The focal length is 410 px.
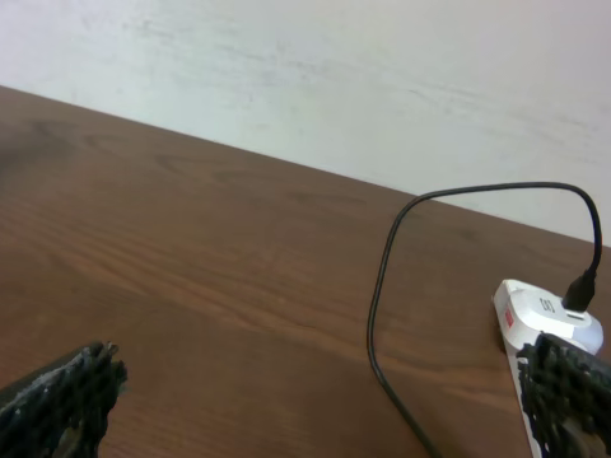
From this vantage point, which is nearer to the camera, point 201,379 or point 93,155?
point 201,379

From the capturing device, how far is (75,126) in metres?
0.632

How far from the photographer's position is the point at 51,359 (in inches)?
11.08

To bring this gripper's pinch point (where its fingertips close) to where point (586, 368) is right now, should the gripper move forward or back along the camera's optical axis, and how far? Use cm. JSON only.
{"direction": "back", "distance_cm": 2.1}

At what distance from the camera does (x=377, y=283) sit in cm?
40.4

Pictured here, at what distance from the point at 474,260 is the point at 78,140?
55.4 centimetres

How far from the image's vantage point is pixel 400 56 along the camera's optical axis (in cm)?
52.7

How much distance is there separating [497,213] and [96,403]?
60.8cm

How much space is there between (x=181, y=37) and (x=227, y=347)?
1.526ft

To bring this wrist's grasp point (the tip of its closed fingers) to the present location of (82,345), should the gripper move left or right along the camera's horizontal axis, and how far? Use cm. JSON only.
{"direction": "left", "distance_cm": 16.0}

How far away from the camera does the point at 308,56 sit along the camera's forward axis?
1.816ft

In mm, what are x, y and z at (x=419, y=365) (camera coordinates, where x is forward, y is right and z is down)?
(322, 89, 107)

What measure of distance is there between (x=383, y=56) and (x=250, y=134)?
0.731 feet

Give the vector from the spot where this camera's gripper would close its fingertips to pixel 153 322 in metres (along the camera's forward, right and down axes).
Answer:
(0.228, -0.119, 0.038)

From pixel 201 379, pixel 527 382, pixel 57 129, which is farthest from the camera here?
pixel 57 129

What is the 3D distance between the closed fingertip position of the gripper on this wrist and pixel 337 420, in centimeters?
20.1

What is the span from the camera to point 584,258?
509mm

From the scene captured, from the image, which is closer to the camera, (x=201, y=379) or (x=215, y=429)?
(x=215, y=429)

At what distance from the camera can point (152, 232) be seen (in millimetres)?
426

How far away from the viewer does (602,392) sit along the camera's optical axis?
0.228ft

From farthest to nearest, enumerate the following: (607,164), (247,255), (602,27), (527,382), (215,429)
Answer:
(607,164), (602,27), (247,255), (215,429), (527,382)

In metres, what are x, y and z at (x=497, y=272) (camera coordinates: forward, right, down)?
(0.451, 0.211, 0.048)

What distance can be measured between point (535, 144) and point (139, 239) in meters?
0.500

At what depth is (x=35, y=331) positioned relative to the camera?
300 mm

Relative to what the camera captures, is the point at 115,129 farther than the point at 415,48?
Yes

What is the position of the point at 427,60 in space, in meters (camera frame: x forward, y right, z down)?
(0.521, 0.155, -0.215)

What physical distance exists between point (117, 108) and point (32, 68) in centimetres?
15.3
